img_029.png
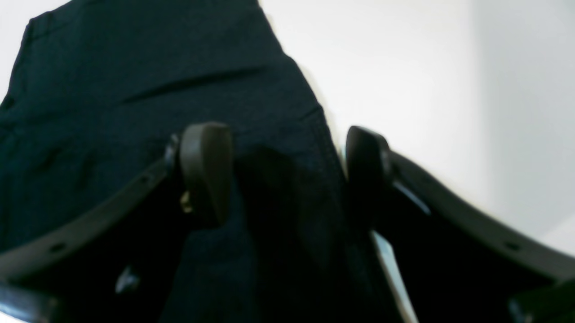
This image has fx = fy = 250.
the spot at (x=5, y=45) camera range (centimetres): 21.1
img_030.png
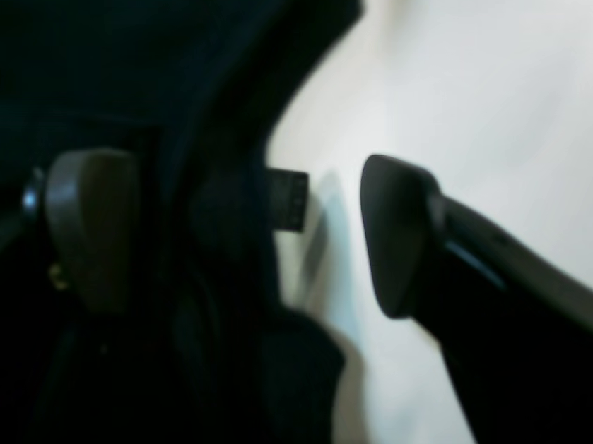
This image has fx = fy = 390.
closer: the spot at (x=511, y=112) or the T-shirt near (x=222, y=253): T-shirt near (x=222, y=253)
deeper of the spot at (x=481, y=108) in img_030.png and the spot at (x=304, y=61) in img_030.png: spot at (x=481, y=108) in img_030.png
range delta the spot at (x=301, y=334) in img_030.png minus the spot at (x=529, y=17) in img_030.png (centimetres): -2.6
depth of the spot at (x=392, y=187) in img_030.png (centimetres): 8.8
